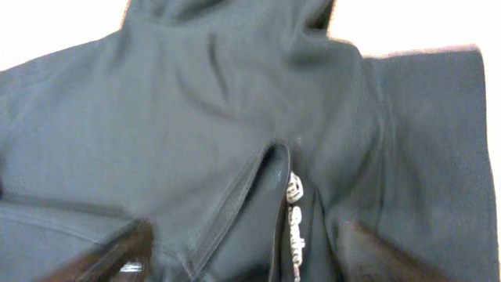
<question>Along the line the hand is pointing, how far ahead of the fingertips does the black garment located at (145, 113) lie? Roughly is fine. Tell me briefly.</question>
<answer>About 6 inches, forward only.</answer>
<question>Is the gripper to the left of the black garment located at (145, 113) in the image? True or false?</question>
<answer>False.</answer>
